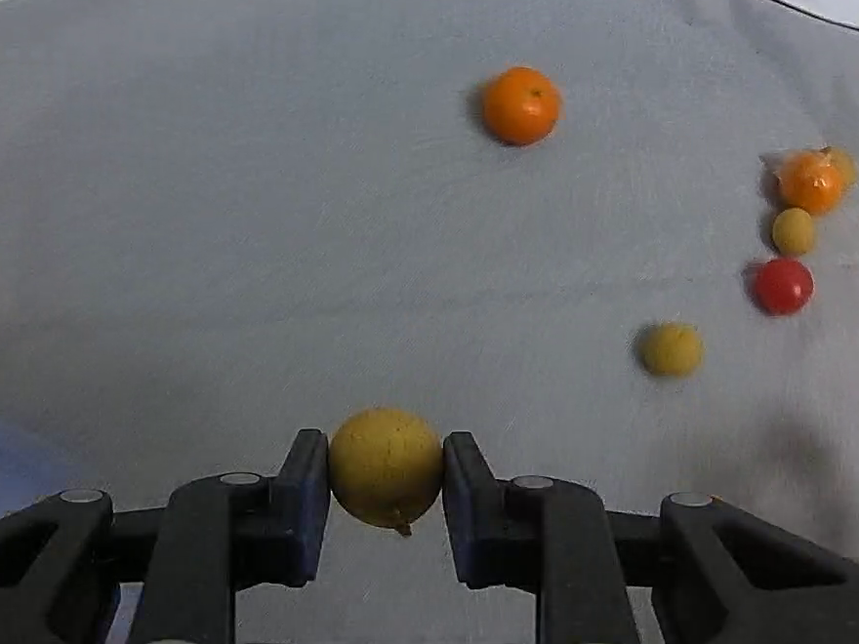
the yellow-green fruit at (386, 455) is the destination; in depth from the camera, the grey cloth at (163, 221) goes closer
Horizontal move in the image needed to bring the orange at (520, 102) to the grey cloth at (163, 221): left.
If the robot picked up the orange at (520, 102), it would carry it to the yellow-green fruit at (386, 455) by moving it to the left in the frame.
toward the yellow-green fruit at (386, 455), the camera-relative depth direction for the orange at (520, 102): closer
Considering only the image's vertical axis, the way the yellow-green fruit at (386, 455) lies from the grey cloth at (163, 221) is down.
